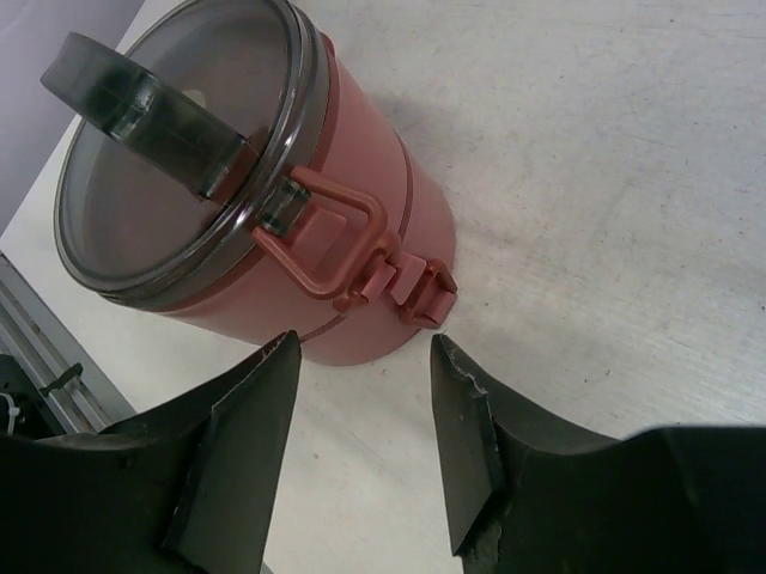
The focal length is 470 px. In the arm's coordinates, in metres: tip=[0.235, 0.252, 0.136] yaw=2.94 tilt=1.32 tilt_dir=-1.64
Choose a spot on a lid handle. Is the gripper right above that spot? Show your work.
Lid handle: pixel (117, 96)
Going straight down, the gripper lands at: (478, 405)
Offset right in the image ≈ -0.053 m
Offset up in the image ≈ 0.071 m
Image right, in the arm's axes = (cos(yaw), sin(yaw)) = (cos(2.94), sin(2.94)) = (-0.980, 0.200)
Image up, in the arm's axes = (-sin(yaw), cos(yaw)) = (-0.200, -0.980)
Move = offset right * image right + offset up * image up = -0.053 * (-0.980, 0.200) + 0.071 * (-0.200, -0.980) = (0.038, -0.080) m
Goal = tip + move = (0.235, 0.252) + (0.038, -0.080) = (0.273, 0.172) m
Distance to move = sqrt(0.038^2 + (-0.080)^2) = 0.089 m
Lined up (within 0.02 m)? 0.089 >= 0.02, so no
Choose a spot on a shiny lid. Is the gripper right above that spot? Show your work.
Shiny lid: pixel (198, 120)
Going straight down, the gripper lands at: (478, 405)
Offset right in the image ≈ -0.035 m
Offset up in the image ≈ 0.067 m
Image right, in the arm's axes = (cos(yaw), sin(yaw)) = (cos(2.94), sin(2.94)) = (-0.980, 0.200)
Image up, in the arm's axes = (-sin(yaw), cos(yaw)) = (-0.200, -0.980)
Move = offset right * image right + offset up * image up = -0.035 * (-0.980, 0.200) + 0.067 * (-0.200, -0.980) = (0.021, -0.073) m
Goal = tip + move = (0.235, 0.252) + (0.021, -0.073) = (0.256, 0.179) m
Distance to move = sqrt(0.021^2 + (-0.073)^2) = 0.076 m
Lined up (within 0.02 m)? 0.076 >= 0.02, so no
